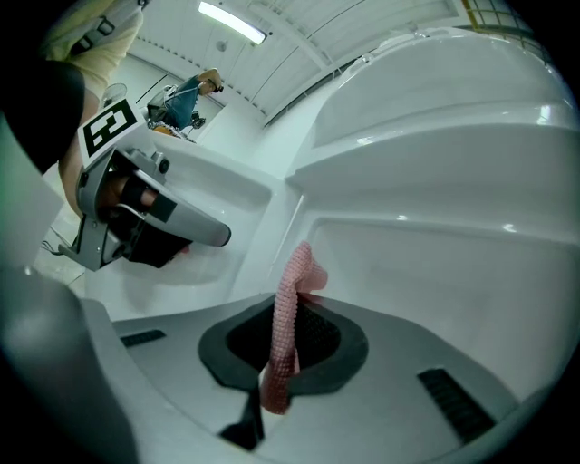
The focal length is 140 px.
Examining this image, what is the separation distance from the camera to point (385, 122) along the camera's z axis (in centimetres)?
6.3

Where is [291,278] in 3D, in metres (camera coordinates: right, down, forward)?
(0.001, 0.034, 0.089)

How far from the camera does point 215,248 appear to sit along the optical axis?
0.169 metres

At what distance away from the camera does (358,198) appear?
0.113 meters

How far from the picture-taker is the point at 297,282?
0.089m

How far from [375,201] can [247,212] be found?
15.4 cm

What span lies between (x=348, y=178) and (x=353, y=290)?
0.179 metres

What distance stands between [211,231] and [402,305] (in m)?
0.274

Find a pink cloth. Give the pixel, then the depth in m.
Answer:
(288,308), 0.080 m

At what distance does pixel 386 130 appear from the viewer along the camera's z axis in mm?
62

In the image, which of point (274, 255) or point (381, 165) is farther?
point (274, 255)

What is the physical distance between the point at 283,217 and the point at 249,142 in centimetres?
323.6

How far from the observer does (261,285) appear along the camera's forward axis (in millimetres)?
145

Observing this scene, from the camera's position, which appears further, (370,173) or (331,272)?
(331,272)

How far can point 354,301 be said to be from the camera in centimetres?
20.2

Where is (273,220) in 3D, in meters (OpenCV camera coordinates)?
(-0.019, -0.008, 0.155)

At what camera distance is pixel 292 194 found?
0.162m

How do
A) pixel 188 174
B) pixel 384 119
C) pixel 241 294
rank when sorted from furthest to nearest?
1. pixel 188 174
2. pixel 241 294
3. pixel 384 119
